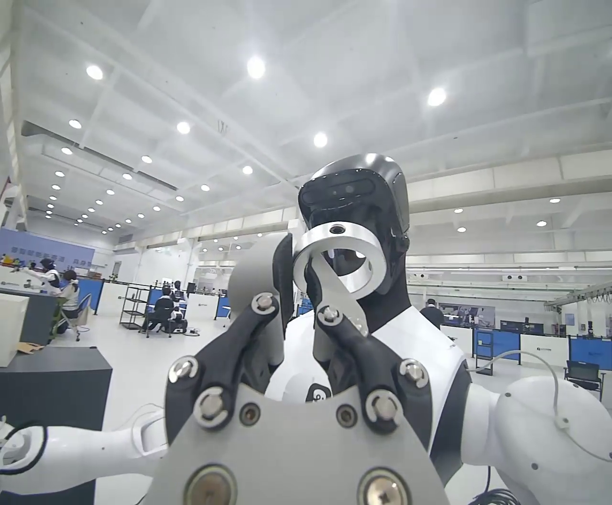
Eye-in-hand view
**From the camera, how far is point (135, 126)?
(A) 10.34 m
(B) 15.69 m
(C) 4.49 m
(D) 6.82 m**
C

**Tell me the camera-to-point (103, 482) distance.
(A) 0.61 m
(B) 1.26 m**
B

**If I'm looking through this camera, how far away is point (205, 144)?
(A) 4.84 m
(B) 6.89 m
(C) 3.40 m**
A

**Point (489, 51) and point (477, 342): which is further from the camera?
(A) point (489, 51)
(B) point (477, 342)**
B

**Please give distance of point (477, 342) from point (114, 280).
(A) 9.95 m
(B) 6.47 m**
A

